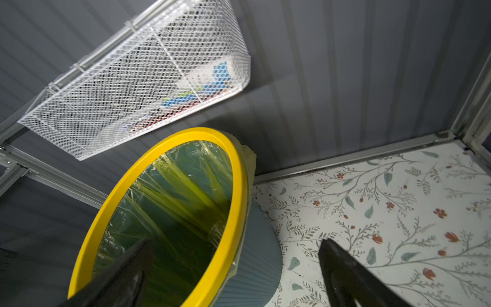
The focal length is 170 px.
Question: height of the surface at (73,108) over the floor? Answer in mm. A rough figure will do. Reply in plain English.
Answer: It's 424 mm up.

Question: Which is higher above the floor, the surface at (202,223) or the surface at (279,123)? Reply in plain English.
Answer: It's the surface at (279,123).

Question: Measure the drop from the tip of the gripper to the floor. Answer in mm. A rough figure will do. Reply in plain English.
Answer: The drop is 357 mm.

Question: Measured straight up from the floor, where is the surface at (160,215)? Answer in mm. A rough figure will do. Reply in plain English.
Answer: Its height is 208 mm.

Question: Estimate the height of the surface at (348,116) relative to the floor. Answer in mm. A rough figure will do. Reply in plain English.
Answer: It's 117 mm up.

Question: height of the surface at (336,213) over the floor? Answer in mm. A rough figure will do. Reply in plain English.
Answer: It's 0 mm up.

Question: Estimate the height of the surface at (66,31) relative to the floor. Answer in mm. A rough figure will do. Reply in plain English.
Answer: Its height is 506 mm.

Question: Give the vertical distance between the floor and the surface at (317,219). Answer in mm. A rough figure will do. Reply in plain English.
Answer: Its height is 0 mm.

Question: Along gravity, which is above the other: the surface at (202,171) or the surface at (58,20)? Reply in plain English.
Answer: The surface at (58,20) is higher.

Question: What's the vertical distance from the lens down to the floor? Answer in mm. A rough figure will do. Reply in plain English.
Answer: It's 449 mm up.

